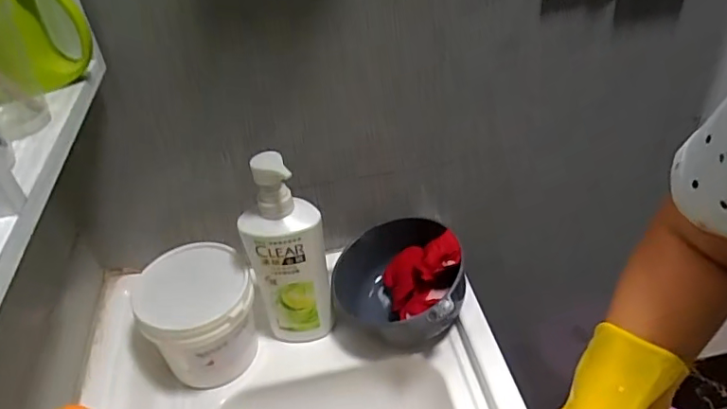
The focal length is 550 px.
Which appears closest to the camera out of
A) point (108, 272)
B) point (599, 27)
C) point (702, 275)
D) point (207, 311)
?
point (702, 275)

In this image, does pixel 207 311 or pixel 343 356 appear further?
pixel 343 356

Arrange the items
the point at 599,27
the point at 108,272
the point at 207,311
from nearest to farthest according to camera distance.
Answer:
1. the point at 207,311
2. the point at 599,27
3. the point at 108,272

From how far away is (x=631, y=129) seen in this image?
0.712 m

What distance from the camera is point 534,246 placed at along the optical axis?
0.794m

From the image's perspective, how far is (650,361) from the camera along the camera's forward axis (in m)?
0.367

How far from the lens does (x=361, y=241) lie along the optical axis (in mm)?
687

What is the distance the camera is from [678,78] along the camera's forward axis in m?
0.679

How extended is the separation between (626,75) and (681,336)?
0.397m

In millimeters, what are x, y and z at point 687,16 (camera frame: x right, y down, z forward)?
(377, -218, 634)

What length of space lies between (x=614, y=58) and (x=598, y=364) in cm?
40.9

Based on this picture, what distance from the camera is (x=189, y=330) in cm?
55.5

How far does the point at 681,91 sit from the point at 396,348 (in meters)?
0.484

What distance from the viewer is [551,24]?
0.607 meters

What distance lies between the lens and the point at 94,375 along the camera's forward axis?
0.599 metres

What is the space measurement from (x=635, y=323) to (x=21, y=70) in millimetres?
476

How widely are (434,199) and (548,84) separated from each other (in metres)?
0.201

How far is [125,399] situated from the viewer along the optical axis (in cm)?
60.6

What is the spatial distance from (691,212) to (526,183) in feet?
1.295

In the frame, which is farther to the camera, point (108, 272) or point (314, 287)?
point (108, 272)

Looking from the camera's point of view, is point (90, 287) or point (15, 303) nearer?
point (15, 303)

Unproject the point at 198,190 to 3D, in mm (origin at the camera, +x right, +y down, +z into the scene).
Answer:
(-199, -17, 656)

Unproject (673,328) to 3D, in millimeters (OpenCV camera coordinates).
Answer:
(213, 86, 375)
